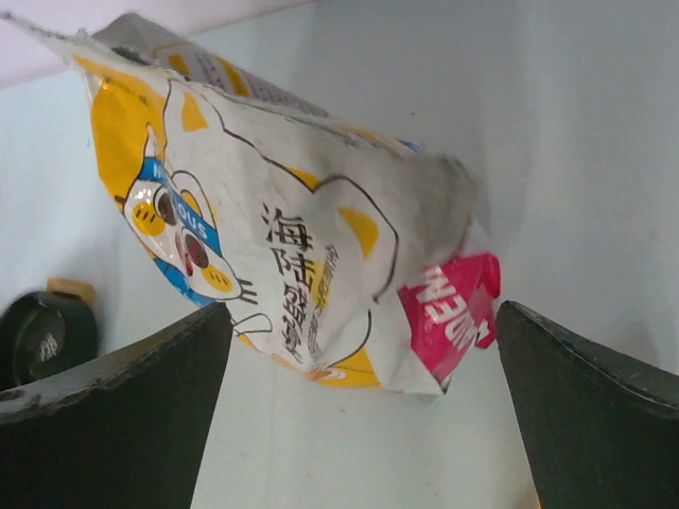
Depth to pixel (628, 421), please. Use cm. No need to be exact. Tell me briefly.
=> Pixel (628, 421) lies at roughly 7 centimeters from the camera.
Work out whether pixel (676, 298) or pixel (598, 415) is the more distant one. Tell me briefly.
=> Ranking pixel (676, 298) and pixel (598, 415) by depth, the farther comes out as pixel (676, 298).
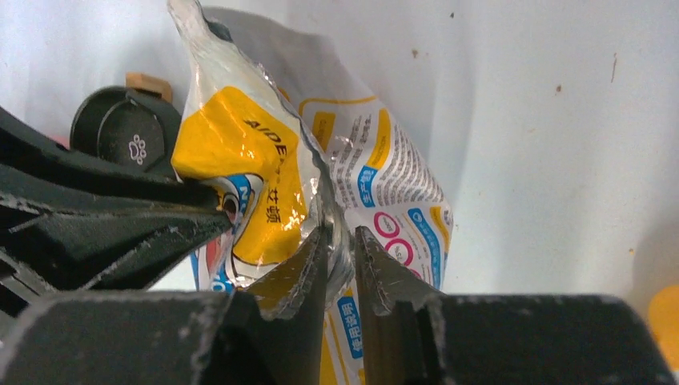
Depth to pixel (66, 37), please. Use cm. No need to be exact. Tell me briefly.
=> Pixel (66, 37) lies at roughly 43 centimeters from the camera.
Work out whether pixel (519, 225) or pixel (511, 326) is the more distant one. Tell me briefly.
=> Ranking pixel (519, 225) and pixel (511, 326) by depth, the farther comes out as pixel (519, 225).
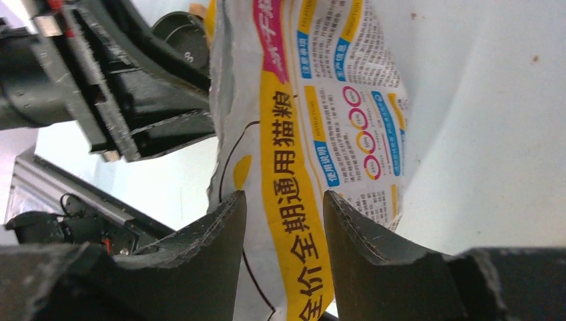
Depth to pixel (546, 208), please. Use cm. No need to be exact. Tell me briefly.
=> Pixel (546, 208) lies at roughly 30 centimeters from the camera.
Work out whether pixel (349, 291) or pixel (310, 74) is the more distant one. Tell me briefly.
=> Ranking pixel (349, 291) and pixel (310, 74) by depth, the farther comes out as pixel (310, 74).
